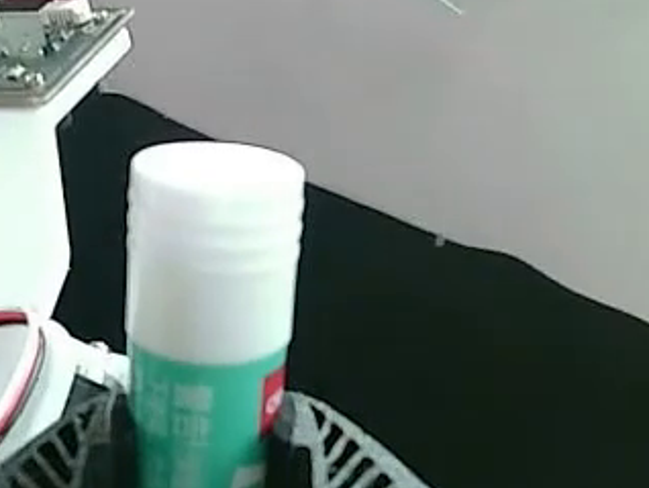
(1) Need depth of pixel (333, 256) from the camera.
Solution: ~58.5 centimetres
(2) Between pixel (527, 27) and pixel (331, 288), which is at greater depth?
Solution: pixel (331, 288)
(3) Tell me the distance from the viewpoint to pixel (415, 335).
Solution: ~52.5 centimetres
